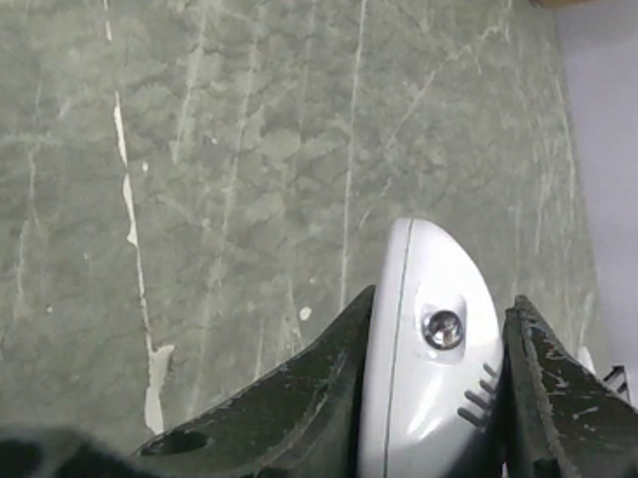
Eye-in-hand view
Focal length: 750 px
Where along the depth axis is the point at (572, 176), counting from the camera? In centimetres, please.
~72 cm
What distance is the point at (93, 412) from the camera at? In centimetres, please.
~24 cm
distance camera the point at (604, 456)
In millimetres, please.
~70 mm
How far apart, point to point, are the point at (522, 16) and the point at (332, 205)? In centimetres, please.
~39 cm
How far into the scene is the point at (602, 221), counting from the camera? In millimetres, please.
~769 mm
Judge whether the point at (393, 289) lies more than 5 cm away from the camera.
yes
